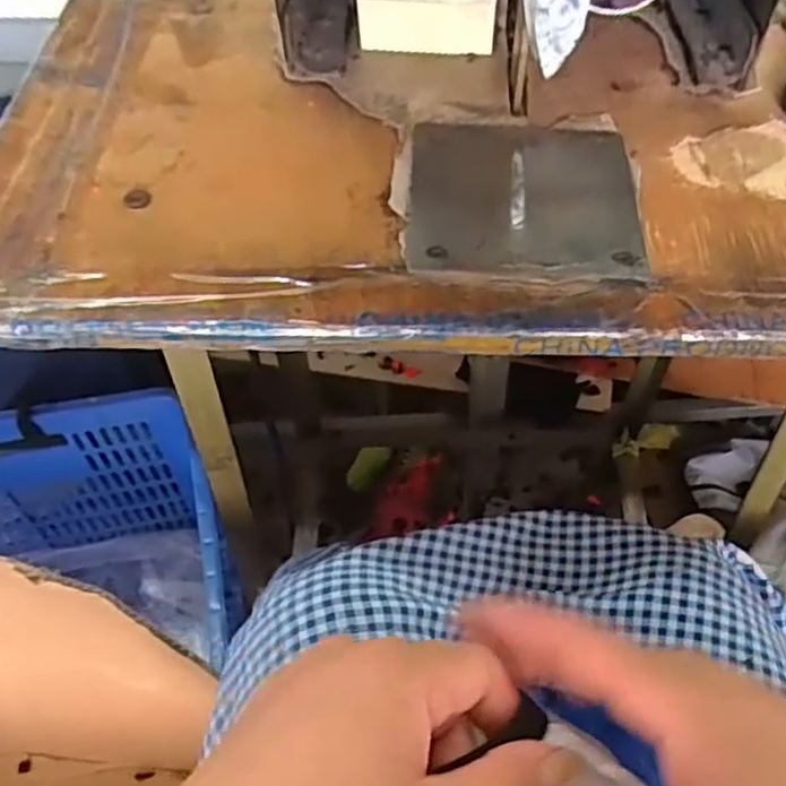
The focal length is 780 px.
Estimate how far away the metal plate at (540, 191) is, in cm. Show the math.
Endpoints: (409, 194), (638, 208)
Actual size ≈ 12.8 cm
Size in the image = √((638 - 409)² + (208 - 194)²) = 229 px
Depth = focal length · actual size / size in the image = 780 · 12.8 / 229 = 43.6 cm
